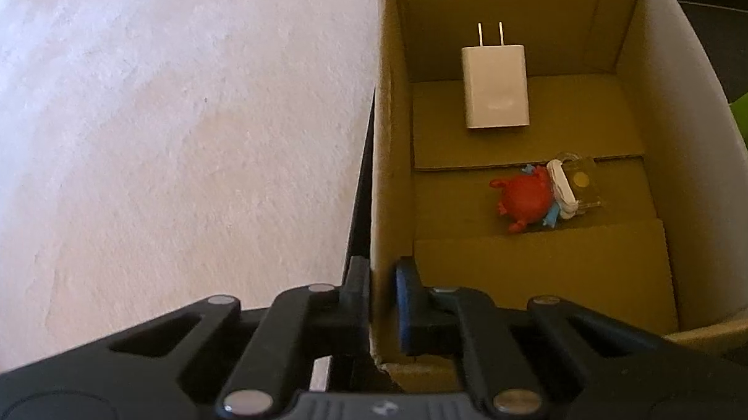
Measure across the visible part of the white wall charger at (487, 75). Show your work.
True size ≈ 3.6 cm
Edges: (463, 77), (526, 73)
Apparent size = √((526 − 463)² + (77 − 73)²) = 63 px
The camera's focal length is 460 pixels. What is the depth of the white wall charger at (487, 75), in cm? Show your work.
Depth = focal length × true size ÷ apparent size = 460 × 3.6 ÷ 63 = 26.3 cm
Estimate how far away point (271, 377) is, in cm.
6.6
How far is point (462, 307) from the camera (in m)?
0.096
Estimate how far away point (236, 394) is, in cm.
6.0
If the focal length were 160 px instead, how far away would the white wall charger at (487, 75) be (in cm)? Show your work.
Depth = focal length × true size ÷ apparent size = 160 × 3.6 ÷ 63 = 9.1 cm
